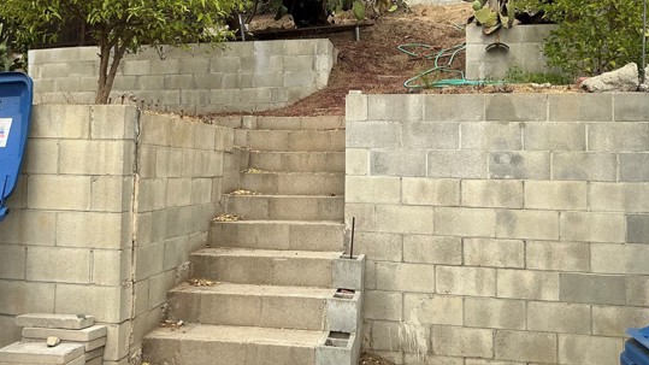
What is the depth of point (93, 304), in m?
3.518
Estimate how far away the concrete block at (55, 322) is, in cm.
349.0
